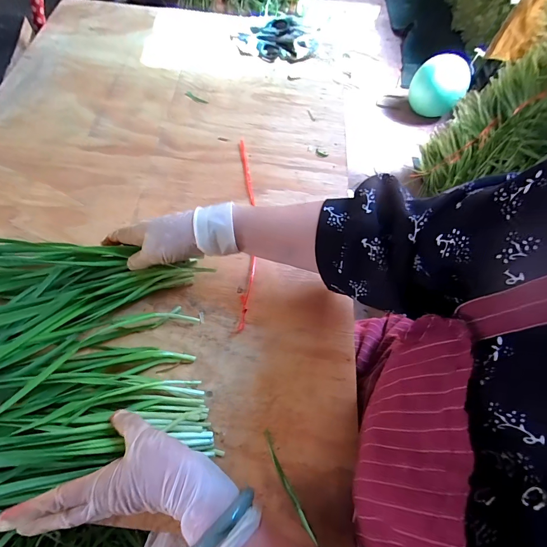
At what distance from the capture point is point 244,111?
1.900ft

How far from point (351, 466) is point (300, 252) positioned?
22.9 centimetres

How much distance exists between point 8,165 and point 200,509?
0.54 meters

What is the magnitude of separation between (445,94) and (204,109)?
4.311 feet

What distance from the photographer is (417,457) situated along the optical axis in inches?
7.78

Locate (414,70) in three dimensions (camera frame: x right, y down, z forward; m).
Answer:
(0.724, -1.057, 1.851)

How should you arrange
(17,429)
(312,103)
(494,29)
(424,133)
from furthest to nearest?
(494,29) > (424,133) > (312,103) > (17,429)

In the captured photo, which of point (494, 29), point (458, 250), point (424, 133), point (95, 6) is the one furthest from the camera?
point (494, 29)

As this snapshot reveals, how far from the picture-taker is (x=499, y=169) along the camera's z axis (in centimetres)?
84.6

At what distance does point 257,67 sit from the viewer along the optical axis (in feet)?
2.15

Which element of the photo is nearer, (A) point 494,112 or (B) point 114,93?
(B) point 114,93

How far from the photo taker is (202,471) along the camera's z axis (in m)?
0.24

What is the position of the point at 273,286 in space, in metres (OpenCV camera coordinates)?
(-0.002, 0.019, 0.408)

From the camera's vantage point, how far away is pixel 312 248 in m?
0.33

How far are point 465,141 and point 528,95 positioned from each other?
0.706 feet

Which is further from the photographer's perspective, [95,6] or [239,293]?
[95,6]

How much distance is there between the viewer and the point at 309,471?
1.025 ft

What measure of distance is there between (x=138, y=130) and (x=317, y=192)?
0.32 m

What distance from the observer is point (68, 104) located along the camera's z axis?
53.7 centimetres

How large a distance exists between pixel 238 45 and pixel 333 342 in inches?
25.01

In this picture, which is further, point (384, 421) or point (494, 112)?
point (494, 112)

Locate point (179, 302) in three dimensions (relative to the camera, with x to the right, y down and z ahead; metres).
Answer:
(-0.119, 0.038, 0.381)

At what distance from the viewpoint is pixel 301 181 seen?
0.52 metres
